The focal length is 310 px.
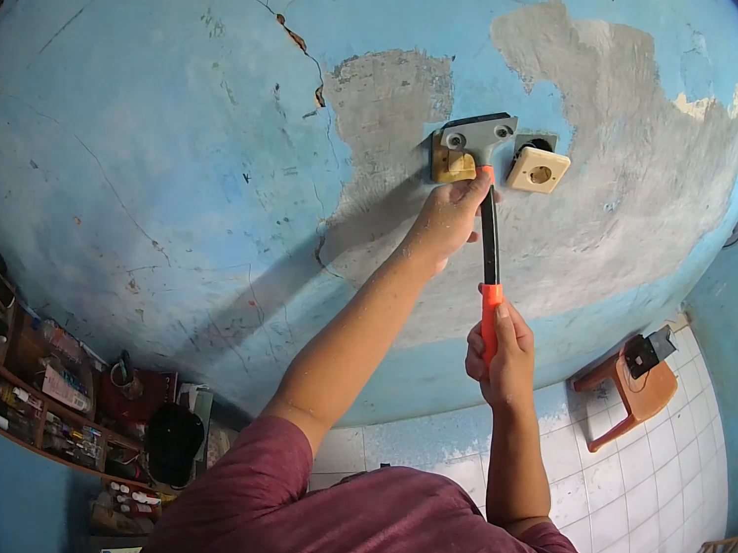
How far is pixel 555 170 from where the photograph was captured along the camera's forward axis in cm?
35.4

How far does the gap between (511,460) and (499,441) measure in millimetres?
32

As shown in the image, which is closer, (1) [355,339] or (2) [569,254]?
(1) [355,339]

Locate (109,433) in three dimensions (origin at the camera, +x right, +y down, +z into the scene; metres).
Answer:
(-0.728, 0.444, 0.530)

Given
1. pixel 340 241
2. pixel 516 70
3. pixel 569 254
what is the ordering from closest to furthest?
pixel 516 70 → pixel 340 241 → pixel 569 254

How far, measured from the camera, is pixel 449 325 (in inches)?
28.24

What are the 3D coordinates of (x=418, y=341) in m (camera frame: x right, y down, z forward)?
(0.130, 0.169, 0.773)

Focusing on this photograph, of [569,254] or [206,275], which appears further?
[569,254]

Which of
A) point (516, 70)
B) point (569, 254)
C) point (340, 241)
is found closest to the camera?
point (516, 70)

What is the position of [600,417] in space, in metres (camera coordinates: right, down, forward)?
(1.436, 0.854, 1.308)

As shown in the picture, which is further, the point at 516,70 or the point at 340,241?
the point at 340,241

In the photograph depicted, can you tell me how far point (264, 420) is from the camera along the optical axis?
29.0 cm

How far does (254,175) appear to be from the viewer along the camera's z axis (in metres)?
0.364

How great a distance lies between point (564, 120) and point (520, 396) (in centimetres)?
37.5

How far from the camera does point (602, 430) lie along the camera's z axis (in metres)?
1.223

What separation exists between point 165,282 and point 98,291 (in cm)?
22.4

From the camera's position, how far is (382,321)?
32.9cm

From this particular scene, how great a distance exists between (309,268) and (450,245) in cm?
27.9

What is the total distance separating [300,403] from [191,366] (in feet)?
2.103

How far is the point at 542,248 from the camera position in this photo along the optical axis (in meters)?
0.537

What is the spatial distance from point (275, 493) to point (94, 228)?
0.514m

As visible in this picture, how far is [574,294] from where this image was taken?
70.2 centimetres

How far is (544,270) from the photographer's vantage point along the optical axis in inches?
23.38
